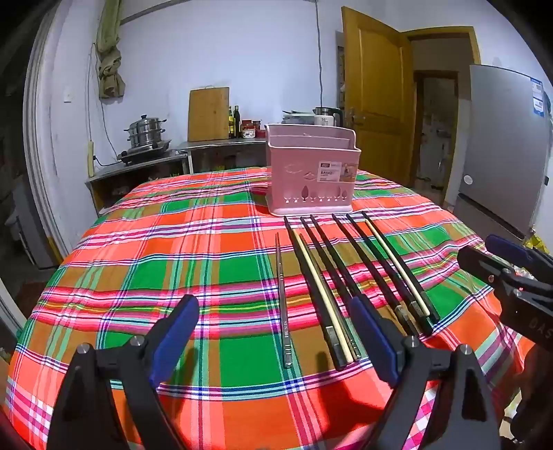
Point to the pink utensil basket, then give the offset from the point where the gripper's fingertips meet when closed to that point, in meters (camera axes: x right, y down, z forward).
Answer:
[313, 177], offset (0.061, -0.126, 0.176)

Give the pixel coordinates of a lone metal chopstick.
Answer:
(282, 305)

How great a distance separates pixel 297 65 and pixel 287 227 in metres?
1.77

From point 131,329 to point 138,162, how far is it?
4.184ft

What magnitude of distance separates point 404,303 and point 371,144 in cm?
170.2

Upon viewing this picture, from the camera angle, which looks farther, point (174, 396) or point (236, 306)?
point (236, 306)

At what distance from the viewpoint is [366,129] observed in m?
1.41

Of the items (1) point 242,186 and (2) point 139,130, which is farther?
(2) point 139,130

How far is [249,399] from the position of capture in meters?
0.11

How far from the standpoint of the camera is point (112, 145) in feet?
3.99

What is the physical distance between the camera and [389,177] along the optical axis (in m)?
1.72

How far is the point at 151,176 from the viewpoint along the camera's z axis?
1.17 meters

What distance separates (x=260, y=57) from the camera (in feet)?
4.09

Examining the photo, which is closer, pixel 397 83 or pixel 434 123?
pixel 397 83

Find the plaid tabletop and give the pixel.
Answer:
[138, 260]

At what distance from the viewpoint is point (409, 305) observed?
165 millimetres

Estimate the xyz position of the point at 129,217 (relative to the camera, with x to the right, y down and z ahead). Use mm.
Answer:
(-265, -37, 328)

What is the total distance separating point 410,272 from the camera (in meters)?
0.20

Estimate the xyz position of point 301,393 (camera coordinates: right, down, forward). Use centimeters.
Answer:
(1.9, 10.3, 11.2)

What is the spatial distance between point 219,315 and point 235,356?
42 mm
